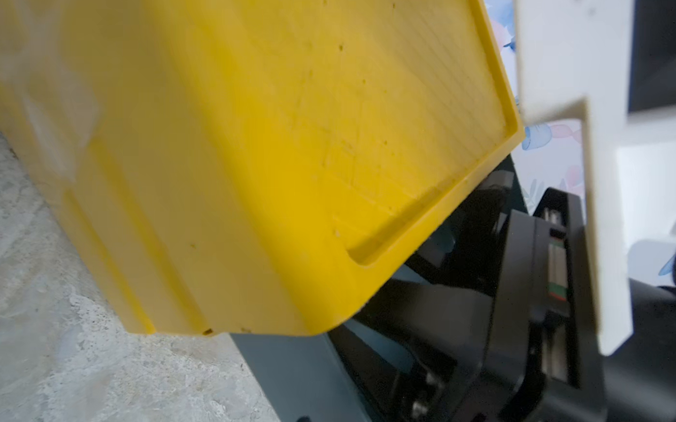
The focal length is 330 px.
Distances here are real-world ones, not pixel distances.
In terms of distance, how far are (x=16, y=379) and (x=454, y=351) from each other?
251 millimetres

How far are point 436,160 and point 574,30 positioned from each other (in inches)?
1.82

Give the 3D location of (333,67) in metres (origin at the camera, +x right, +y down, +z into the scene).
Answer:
(-0.001, -0.029, 0.075)

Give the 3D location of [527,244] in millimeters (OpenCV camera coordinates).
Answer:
(65, 11, 105)

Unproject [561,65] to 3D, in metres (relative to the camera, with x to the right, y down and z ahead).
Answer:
(0.044, -0.027, 0.064)

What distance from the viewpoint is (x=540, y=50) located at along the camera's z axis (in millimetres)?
65

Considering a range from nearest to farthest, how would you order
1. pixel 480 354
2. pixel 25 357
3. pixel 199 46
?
pixel 199 46
pixel 480 354
pixel 25 357

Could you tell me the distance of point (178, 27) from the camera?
5.5 cm

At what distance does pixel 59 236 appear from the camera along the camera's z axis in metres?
0.225

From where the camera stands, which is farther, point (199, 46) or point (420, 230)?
point (420, 230)

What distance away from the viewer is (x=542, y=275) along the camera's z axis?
0.095 meters

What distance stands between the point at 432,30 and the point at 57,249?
0.250 m

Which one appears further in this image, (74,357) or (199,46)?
(74,357)

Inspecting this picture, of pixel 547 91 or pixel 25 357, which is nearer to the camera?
pixel 547 91

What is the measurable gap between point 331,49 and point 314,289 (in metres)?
0.049

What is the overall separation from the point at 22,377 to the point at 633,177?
0.296m

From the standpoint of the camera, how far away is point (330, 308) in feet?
0.203

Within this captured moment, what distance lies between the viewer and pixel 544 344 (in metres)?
0.079

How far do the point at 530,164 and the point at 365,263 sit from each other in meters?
0.775

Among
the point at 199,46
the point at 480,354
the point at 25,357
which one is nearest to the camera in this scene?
the point at 199,46

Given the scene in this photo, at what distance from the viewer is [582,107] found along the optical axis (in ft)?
0.206

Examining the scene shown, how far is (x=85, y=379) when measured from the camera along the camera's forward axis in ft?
0.700

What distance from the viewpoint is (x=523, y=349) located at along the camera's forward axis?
7.3 centimetres
